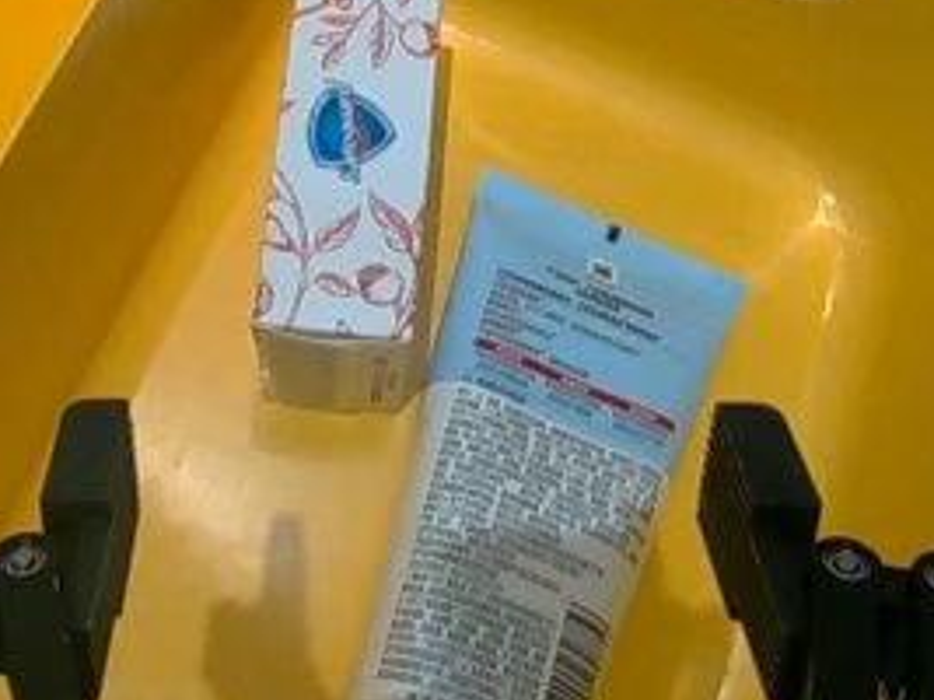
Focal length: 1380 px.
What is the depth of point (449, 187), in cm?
38.3
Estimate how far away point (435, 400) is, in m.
0.327
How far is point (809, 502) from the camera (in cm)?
15.5
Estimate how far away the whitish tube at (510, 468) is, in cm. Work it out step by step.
Actual span ≈ 5.9 cm
Edges: (420, 445), (657, 507)
Span in pixels = sqrt((657 - 420)^2 + (507 - 445)^2) = 245 px
Distance = focal length * actual span / span in pixels = 1380 * 5.9 / 245 = 33.2 cm
